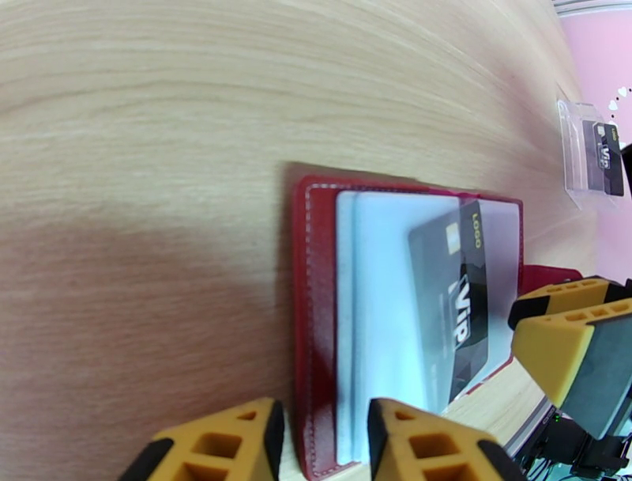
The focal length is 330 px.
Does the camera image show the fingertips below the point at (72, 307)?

yes

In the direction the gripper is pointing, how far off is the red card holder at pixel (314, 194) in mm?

29

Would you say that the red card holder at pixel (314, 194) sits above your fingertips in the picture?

yes

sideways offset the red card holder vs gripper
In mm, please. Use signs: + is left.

+3

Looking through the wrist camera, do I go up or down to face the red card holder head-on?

up

